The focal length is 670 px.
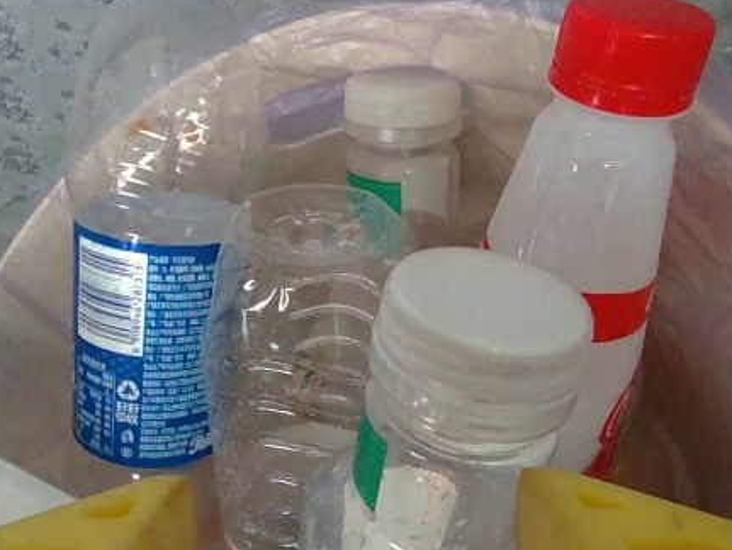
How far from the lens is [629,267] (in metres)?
0.153

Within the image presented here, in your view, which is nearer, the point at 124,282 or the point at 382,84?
the point at 124,282

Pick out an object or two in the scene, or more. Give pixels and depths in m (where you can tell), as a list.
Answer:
- tall blue-capped bottle (152,287): 0.196 m
- white-capped bottle (483,355)

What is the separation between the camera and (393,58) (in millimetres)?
217

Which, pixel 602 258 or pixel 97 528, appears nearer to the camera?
pixel 97 528

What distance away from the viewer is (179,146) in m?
0.193

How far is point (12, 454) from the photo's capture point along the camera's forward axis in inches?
9.20

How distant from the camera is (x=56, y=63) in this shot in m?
0.602

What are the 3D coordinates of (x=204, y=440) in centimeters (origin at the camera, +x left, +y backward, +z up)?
(5.3, -21.8, -5.4)

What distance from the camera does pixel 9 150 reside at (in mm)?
691

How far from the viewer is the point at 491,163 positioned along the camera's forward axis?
25.1 cm

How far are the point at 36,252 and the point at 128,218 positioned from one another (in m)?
0.066

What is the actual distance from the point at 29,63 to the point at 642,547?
2.181 feet

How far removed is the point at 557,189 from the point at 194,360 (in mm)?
120

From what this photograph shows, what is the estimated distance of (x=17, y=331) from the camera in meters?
0.237

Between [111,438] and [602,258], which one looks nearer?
[602,258]

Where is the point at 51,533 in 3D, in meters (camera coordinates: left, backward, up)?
(0.034, -0.072, -0.028)

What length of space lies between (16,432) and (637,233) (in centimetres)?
21.6
